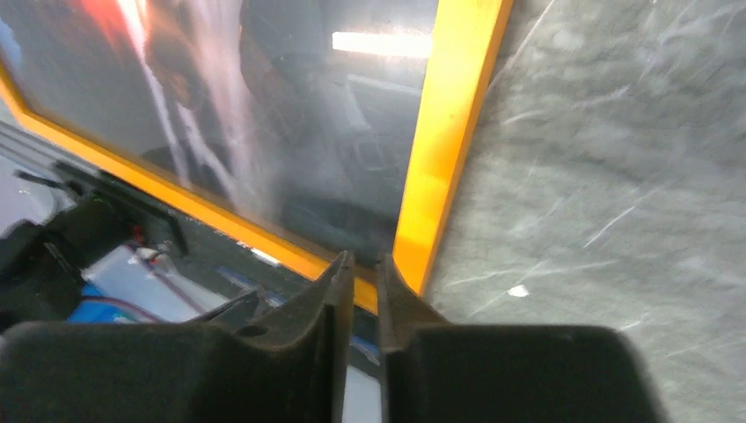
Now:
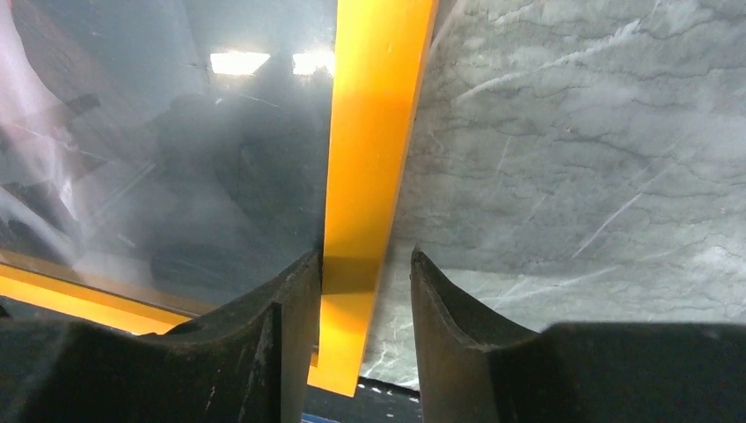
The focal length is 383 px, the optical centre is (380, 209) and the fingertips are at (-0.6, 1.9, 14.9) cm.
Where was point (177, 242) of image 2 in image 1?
[303, 194]
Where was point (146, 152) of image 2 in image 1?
[294, 128]
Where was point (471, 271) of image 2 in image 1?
[507, 247]
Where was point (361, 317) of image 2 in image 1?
[417, 275]
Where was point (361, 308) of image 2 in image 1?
[417, 270]
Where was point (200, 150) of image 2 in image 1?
[328, 134]
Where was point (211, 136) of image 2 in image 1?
[337, 125]
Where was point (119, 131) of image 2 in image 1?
[280, 113]
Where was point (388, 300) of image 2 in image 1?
[444, 259]
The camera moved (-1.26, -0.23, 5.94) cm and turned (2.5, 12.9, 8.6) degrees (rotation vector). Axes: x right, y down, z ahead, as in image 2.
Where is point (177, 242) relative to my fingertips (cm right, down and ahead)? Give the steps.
Match in image 1: (303, 194)
Lens distortion: small, but the parallax is too slight for a reliable depth
Depth by eye ≈ 16.9 cm
Right of the camera = (x - centre x) * depth / focal length = (177 - 380) * 16.9 / 383 = -9.0 cm
Down from the camera = (y - centre y) * depth / focal length = (242 - 209) * 16.9 / 383 = 1.5 cm
Offset = (right, down, depth) - fingertips = (-9.0, 1.5, 16.9) - (-0.6, 1.9, 14.9) = (-8.4, -0.4, 2.0) cm
Is that point where the fingertips would close? no
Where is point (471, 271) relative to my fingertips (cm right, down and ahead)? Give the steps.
Match in image 1: (507, 247)
Lens distortion: small
Without the rotation = (507, 247) rotated by (-2.5, -12.9, -8.6) degrees = (422, 249)
Parallax in x = 422 - 471 = -49 px
Pixels from centre = 422 - 380 = 42 px
Depth = (focal length * move right - pixels from centre * move ahead) / parallax = (383 * (-1.26) - 42 * 5.94) / (-49) = (-482.58 - 249.48) / (-49) = -732.06 / (-49) = 14.9 cm
Right of the camera = (x - centre x) * depth / focal length = (471 - 380) * 14.9 / 383 = 3.5 cm
Down from the camera = (y - centre y) * depth / focal length = (271 - 209) * 14.9 / 383 = 2.4 cm
Offset = (right, down, depth) - fingertips = (3.5, 2.4, 14.9) - (-0.6, 1.9, 14.9) = (4.1, 0.5, 0.0) cm
Is that point where the fingertips would close? maybe
